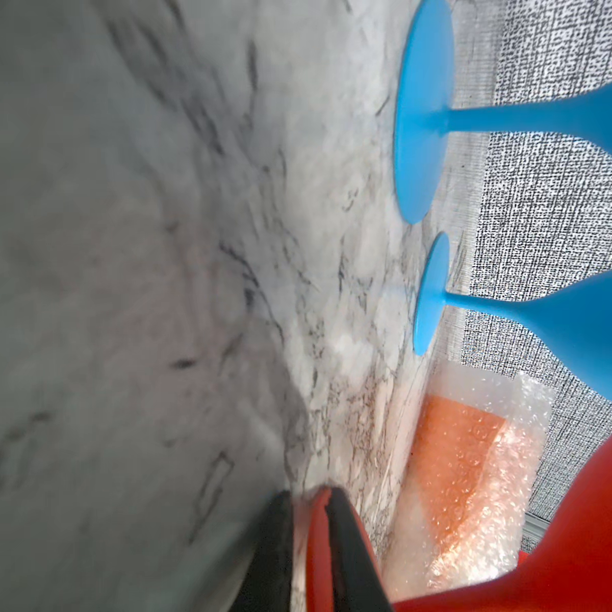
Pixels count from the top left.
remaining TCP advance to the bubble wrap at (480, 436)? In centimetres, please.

Looks like 12.5 cm.

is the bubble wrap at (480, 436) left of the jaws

Nope.

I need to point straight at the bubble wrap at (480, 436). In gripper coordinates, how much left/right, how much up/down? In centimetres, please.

The gripper should go 13.2 cm to the right and 10.4 cm down.

